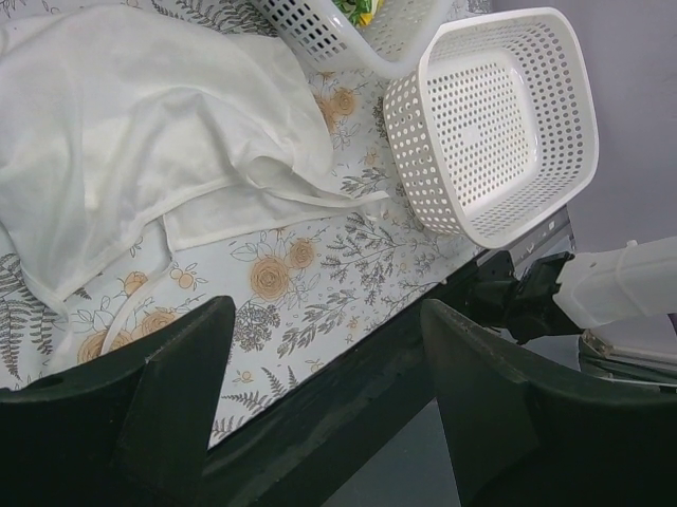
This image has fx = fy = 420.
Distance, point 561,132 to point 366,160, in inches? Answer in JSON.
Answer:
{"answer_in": 14.0}
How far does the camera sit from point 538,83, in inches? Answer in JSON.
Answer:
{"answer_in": 24.2}
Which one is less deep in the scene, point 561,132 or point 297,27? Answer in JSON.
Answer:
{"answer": "point 297,27"}
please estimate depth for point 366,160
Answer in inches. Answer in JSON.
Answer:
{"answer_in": 18.1}
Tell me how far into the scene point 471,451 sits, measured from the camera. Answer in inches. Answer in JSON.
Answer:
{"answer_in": 3.8}
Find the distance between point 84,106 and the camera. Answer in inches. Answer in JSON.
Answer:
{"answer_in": 11.1}
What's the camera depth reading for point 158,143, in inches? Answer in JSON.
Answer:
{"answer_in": 12.2}
